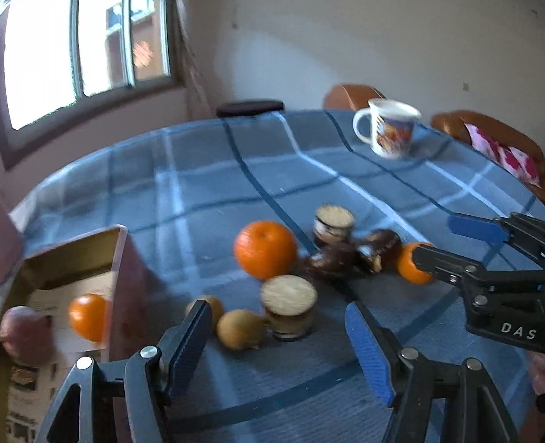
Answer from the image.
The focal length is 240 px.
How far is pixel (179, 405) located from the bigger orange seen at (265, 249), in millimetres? Around 119 millimetres.
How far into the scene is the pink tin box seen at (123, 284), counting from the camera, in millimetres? About 132 millimetres from the camera.
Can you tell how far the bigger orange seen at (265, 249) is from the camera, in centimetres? Around 16.6 centimetres.
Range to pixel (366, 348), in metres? Looks like 0.080 metres.
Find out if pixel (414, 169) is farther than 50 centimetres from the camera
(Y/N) N
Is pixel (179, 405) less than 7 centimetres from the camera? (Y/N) N
